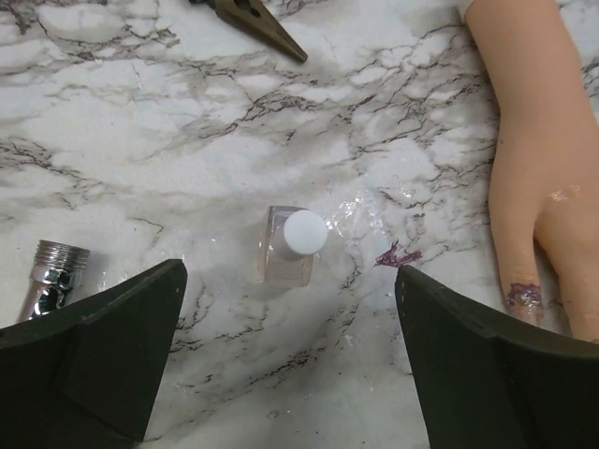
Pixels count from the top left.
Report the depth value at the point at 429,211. 21.0 centimeters
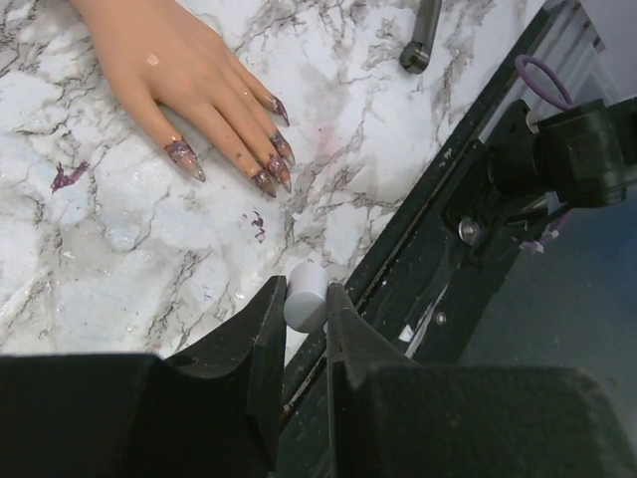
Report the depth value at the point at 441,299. 39.3 centimeters
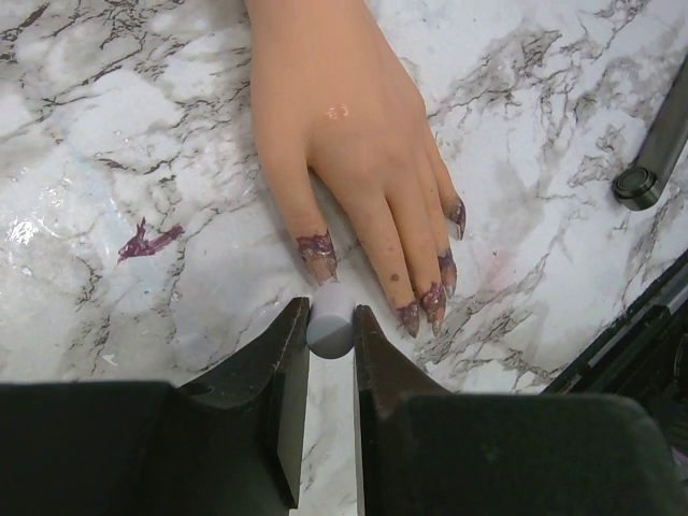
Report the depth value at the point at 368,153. 18.2 centimeters
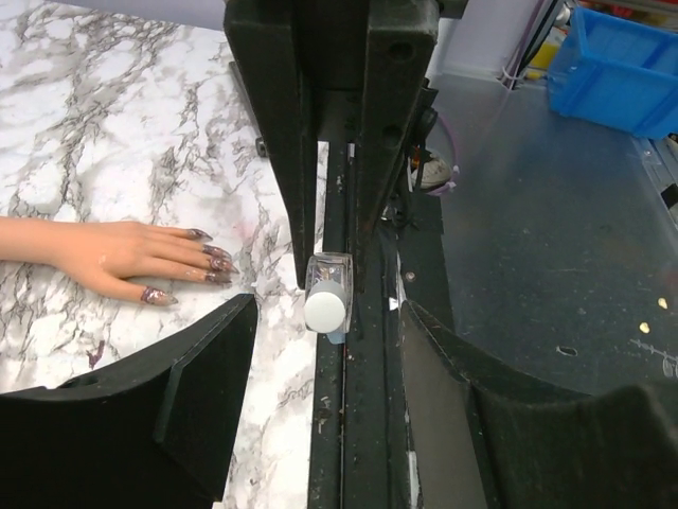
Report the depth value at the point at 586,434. 4.1 centimeters
